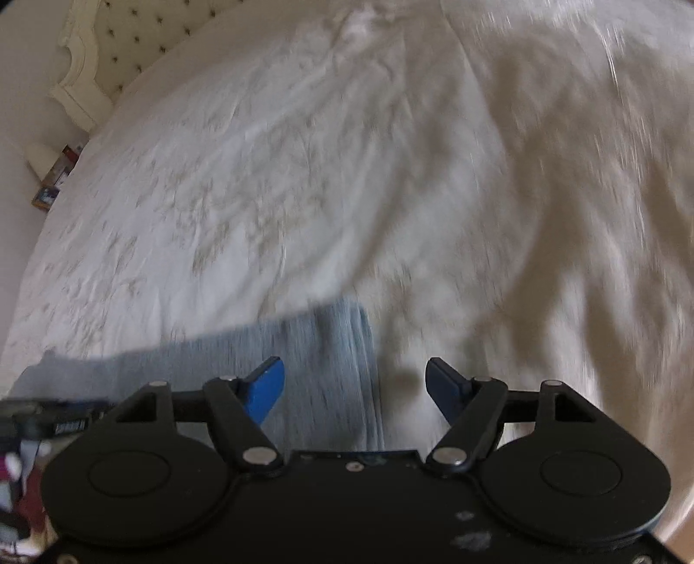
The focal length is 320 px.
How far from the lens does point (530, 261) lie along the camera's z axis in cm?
14.8

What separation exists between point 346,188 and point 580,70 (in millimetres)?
201

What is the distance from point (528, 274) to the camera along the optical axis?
0.147m

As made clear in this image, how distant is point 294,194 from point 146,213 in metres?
0.269

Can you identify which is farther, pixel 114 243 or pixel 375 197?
pixel 114 243

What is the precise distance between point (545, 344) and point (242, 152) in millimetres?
357

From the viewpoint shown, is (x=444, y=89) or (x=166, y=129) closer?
(x=444, y=89)

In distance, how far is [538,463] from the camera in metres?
0.049

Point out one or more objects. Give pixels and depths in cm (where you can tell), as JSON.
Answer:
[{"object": "bed", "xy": [304, 174], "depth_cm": 27.5}, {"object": "tufted headboard", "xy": [113, 52]}, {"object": "pants", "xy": [330, 347], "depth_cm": 19.0}]

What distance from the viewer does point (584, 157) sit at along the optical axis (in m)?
0.135

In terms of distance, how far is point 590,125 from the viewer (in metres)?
0.134

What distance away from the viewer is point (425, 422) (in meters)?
0.149

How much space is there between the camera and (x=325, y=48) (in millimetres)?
405

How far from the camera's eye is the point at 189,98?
1.914ft

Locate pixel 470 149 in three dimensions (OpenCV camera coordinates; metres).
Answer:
(0.078, -0.091, 0.190)

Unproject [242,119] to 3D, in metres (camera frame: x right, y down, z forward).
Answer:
(-0.152, -0.235, 0.395)

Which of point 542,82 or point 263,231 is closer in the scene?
point 542,82

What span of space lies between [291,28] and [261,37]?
111 millimetres
